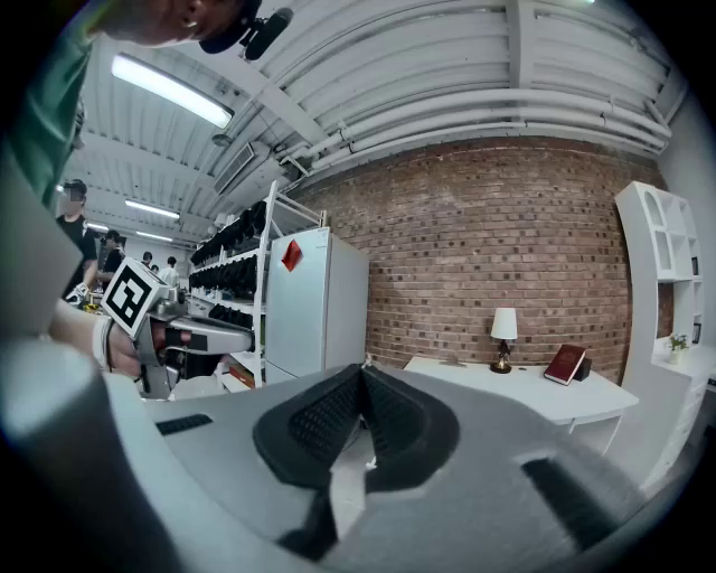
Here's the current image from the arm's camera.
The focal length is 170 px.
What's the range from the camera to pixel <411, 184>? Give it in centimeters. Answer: 130 centimeters
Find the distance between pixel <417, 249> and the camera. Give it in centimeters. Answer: 123 centimeters
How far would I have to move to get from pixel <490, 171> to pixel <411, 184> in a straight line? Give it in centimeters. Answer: 66 centimeters
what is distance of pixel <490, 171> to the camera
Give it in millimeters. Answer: 973 millimeters
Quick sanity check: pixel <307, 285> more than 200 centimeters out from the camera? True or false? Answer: False
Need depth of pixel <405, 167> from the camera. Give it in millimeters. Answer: 1340 millimeters
